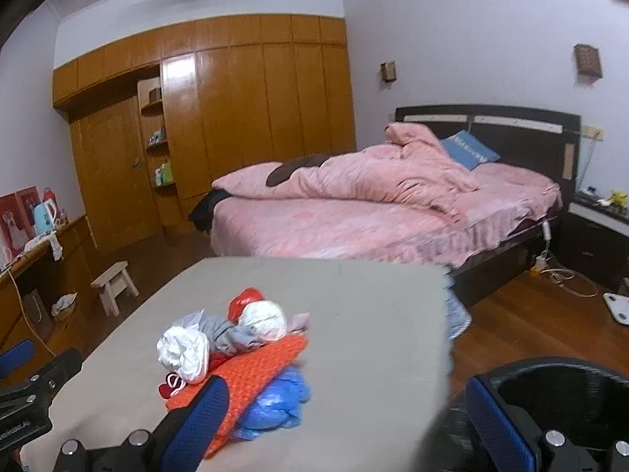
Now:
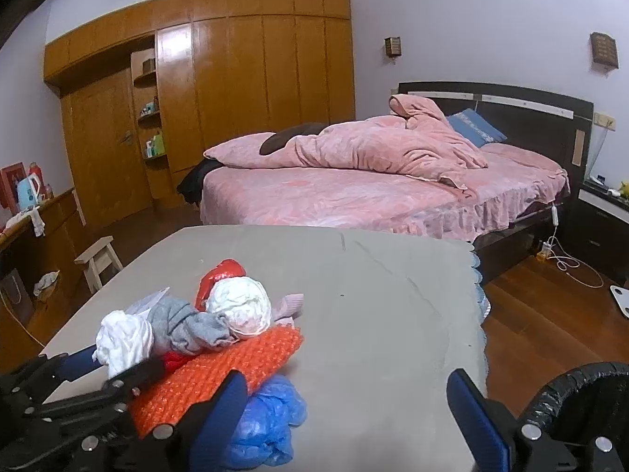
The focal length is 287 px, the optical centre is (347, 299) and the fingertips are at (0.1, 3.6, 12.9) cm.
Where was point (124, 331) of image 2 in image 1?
[190, 340]
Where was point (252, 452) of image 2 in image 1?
[274, 414]
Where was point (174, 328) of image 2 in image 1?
[218, 336]
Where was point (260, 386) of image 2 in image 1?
[279, 372]
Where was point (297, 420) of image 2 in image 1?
[304, 398]
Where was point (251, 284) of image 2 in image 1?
[273, 305]
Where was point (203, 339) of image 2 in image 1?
[241, 343]
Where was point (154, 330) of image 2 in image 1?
[207, 338]
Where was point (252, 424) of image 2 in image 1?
[274, 395]
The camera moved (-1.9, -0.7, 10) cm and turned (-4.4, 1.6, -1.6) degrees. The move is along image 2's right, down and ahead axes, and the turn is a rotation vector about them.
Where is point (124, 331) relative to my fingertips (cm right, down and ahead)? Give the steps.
Same point in image 1: (190, 340)
Lens distortion: too large to triangulate
Depth ≈ 14.4 cm
Right of the camera ≈ -14.5 cm
Down from the camera ≈ 2.1 cm
Offset = (right, down, depth) - fingertips = (-14.5, 2.1, 14.4) - (0.1, 3.6, 12.9) = (-14.6, -1.5, 1.5) cm
Would closing now pinch that exact spot? no
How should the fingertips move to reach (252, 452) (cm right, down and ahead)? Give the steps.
Same point in image 1: (274, 414)
Lens distortion: too large to triangulate
Depth ≈ 15.1 cm
Right of the camera ≈ -5.8 cm
Down from the camera ≈ 9.3 cm
Offset = (right, down, depth) - fingertips = (-5.8, 9.3, 15.1) - (0.1, 3.6, 12.9) = (-5.9, 5.7, 2.2) cm
Would closing now pinch that exact spot? no
